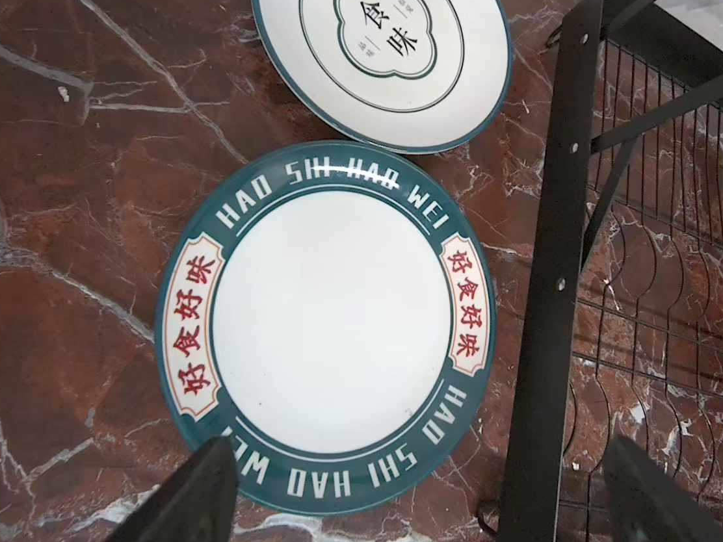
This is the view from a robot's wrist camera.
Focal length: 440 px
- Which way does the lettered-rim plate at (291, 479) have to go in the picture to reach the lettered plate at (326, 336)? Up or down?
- Up.
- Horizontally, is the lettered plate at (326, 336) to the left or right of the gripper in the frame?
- Left.
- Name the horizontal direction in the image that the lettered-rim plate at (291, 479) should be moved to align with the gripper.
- Right.
